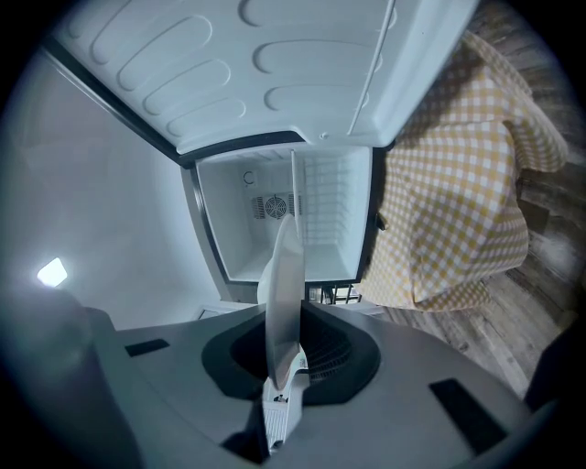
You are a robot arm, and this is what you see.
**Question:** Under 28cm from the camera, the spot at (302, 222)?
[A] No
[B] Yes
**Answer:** [A] No

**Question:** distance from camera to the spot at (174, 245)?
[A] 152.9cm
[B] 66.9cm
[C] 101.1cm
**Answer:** [A] 152.9cm

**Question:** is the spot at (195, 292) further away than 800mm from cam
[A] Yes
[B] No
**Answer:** [A] Yes

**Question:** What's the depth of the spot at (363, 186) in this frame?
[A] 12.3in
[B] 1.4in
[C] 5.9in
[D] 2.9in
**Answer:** [A] 12.3in

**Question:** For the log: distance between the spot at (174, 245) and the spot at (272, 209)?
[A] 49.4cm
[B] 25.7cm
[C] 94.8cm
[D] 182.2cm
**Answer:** [D] 182.2cm

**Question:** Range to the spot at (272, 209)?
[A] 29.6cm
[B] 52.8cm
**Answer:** [B] 52.8cm

